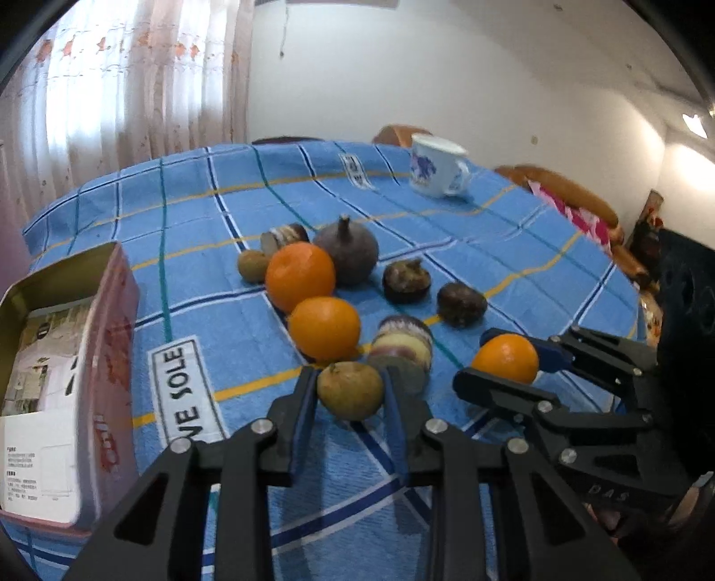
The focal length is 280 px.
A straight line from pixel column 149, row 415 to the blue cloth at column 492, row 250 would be 0.349 m long.
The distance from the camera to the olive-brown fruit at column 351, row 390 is 0.104 m.
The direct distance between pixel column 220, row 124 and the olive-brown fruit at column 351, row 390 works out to 2.210 m.
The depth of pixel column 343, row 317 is 0.145 m.
